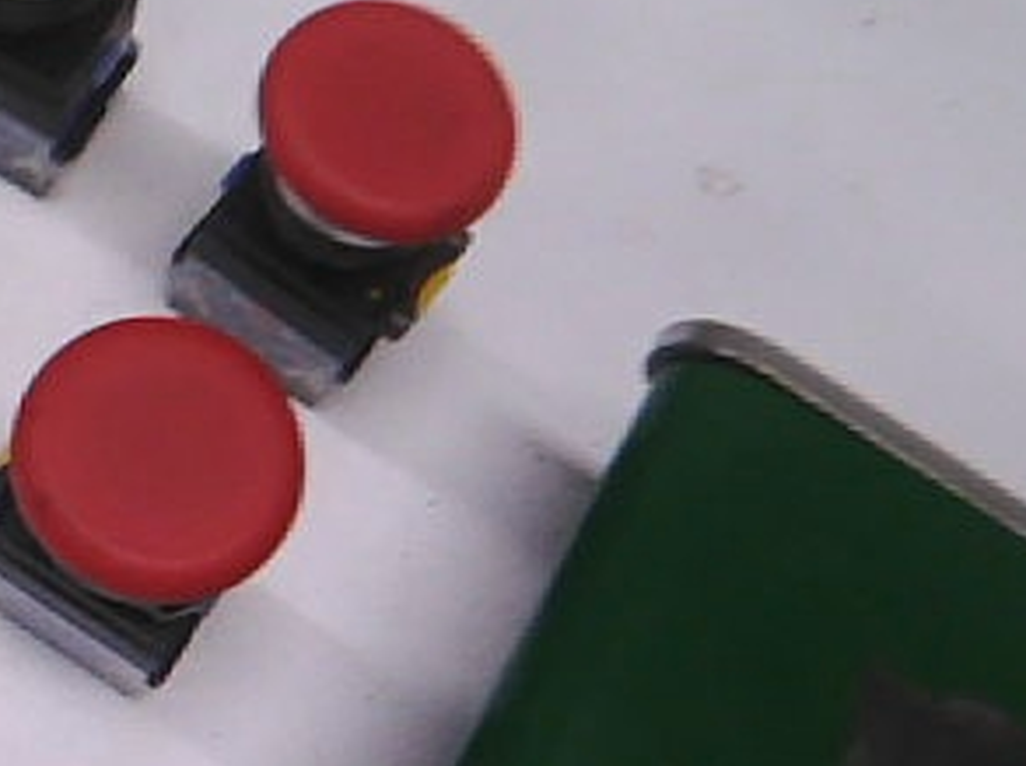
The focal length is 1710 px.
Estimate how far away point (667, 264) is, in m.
0.325
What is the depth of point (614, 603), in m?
0.231
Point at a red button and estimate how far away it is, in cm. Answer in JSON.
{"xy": [155, 442], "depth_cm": 21.6}
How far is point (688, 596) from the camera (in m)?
0.232
